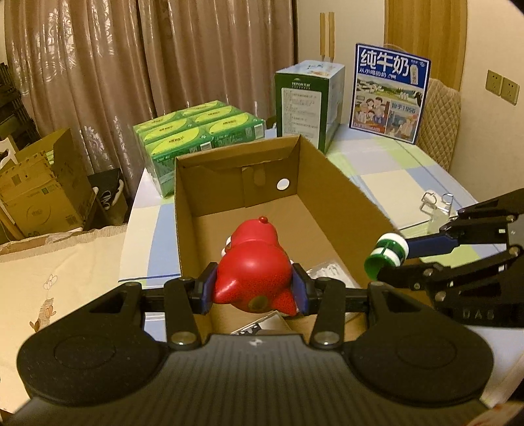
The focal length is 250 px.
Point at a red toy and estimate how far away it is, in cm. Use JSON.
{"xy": [253, 272], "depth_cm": 12.4}
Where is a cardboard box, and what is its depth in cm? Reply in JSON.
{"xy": [46, 197], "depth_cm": 73.5}
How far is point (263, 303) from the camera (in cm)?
12.7
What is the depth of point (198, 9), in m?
1.006
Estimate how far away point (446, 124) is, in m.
0.726
